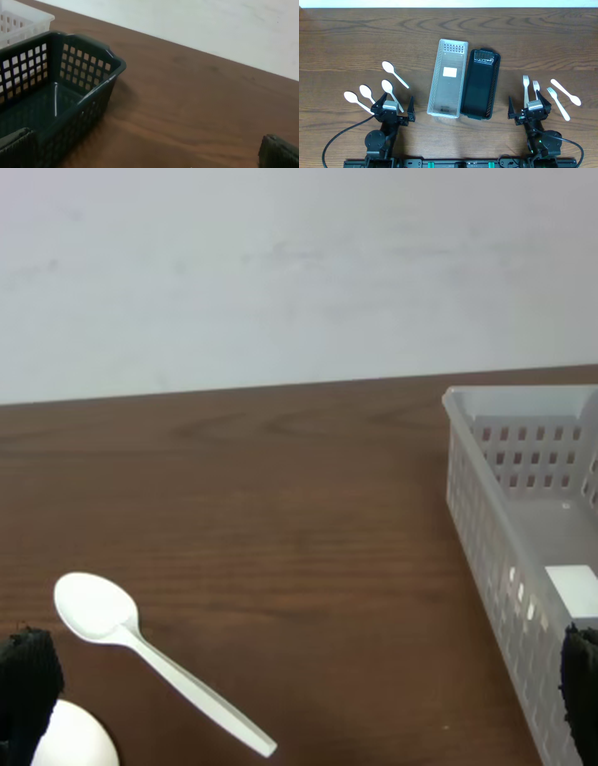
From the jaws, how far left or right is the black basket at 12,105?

left 182 millimetres

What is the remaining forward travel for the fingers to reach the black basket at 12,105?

189 millimetres

